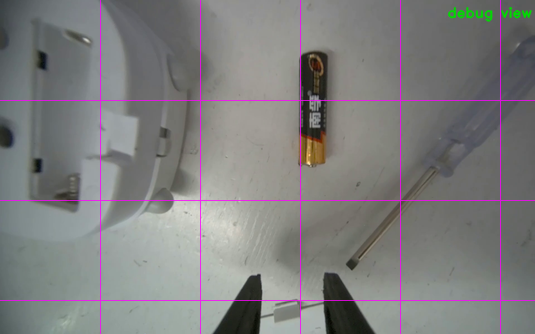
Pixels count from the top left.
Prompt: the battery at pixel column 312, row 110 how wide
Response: 1.3 centimetres

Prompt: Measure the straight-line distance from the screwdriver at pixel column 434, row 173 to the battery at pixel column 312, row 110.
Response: 7.9 centimetres

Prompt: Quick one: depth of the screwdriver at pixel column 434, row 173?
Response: 10.7 centimetres

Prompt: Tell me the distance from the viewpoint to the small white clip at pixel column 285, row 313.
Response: 12.0 centimetres

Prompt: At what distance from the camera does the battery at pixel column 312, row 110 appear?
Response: 9.2 centimetres

